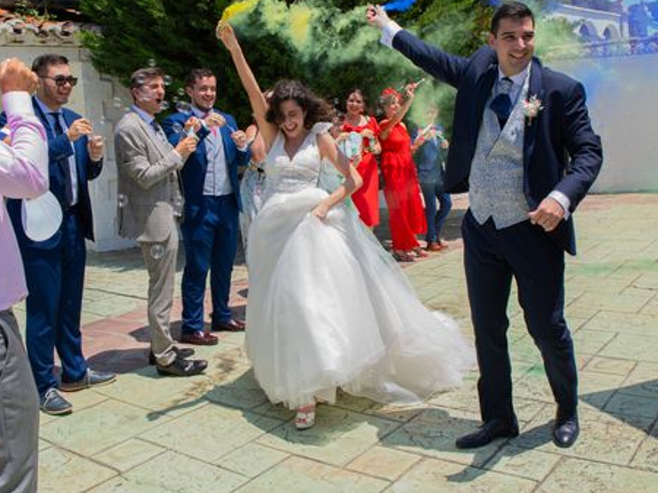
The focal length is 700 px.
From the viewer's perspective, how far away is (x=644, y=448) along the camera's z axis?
3.55 metres

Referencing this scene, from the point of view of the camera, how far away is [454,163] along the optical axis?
370cm

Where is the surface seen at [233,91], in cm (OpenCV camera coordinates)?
(-118, -192, 860)

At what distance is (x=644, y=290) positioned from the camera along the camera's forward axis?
21.8 ft

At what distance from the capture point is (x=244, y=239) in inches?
283

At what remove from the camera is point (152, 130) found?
199 inches

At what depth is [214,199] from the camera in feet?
18.7

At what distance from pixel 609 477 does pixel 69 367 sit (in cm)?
350

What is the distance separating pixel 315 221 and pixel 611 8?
524 inches

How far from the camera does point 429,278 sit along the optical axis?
7737mm

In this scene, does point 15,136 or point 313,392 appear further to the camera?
point 313,392

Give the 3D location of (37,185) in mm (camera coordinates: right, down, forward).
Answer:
(-1013, -215, 2455)

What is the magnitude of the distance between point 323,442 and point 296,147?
185cm

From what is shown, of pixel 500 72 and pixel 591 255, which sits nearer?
pixel 500 72

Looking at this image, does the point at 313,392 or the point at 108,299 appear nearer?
the point at 313,392

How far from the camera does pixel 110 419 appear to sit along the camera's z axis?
14.4ft

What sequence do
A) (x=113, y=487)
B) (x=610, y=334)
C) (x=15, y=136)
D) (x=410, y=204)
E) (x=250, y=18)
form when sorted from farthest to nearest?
(x=410, y=204)
(x=250, y=18)
(x=610, y=334)
(x=113, y=487)
(x=15, y=136)

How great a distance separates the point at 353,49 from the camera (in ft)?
26.6

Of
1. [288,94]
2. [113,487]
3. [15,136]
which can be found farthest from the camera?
[288,94]

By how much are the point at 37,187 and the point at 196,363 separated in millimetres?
2841

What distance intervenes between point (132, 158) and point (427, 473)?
294 cm

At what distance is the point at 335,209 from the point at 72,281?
185 cm

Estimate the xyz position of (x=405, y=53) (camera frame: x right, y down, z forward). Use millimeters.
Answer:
(429, -1076, 3829)
